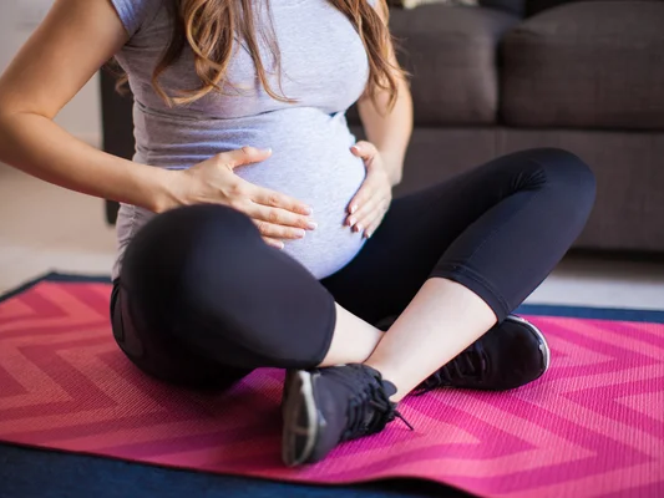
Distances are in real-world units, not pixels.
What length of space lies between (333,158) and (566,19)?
810 mm

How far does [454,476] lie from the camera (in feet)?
2.68

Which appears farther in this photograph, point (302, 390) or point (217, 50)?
point (217, 50)

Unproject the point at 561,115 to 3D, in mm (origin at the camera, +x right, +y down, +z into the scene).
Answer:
(416, -243, 1608)

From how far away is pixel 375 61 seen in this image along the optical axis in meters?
1.12

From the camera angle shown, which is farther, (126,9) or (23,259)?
(23,259)

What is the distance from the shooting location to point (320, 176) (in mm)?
1006

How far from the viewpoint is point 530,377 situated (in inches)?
41.6

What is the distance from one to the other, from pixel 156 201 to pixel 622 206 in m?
0.98

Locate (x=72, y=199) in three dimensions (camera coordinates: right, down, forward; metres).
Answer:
(-0.71, -0.13, 2.42)

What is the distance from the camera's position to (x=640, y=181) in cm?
159

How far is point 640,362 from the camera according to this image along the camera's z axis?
1171 millimetres

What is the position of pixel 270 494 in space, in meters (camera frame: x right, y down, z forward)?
(-0.06, 0.23, 0.81)

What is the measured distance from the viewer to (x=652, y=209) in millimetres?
1592

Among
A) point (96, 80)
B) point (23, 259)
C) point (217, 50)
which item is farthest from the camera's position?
point (96, 80)

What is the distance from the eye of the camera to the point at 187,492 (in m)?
0.82

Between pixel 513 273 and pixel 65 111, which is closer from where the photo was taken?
pixel 513 273

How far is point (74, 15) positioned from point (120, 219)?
26 centimetres

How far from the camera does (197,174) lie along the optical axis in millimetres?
935

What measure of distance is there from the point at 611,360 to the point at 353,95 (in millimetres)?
494

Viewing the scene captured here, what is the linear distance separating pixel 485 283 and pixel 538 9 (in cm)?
130

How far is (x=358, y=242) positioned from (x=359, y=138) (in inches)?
26.6

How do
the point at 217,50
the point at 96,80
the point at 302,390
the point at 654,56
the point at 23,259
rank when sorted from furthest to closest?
1. the point at 96,80
2. the point at 23,259
3. the point at 654,56
4. the point at 217,50
5. the point at 302,390
